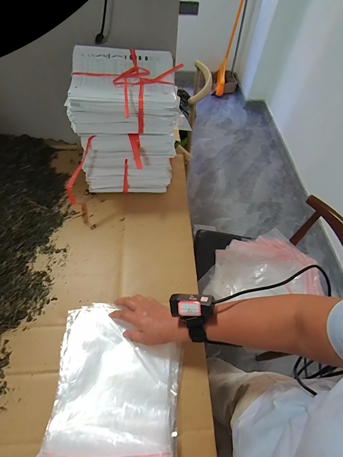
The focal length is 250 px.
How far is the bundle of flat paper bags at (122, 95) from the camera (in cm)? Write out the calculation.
Opposite edges: (64, 104), (178, 104)
Real span ≈ 24.6 cm
Span in pixels = 178 - 64 = 114 px
Distance from the camera = focal length × real span / span in pixels = 250 × 24.6 / 114 = 53.9 cm
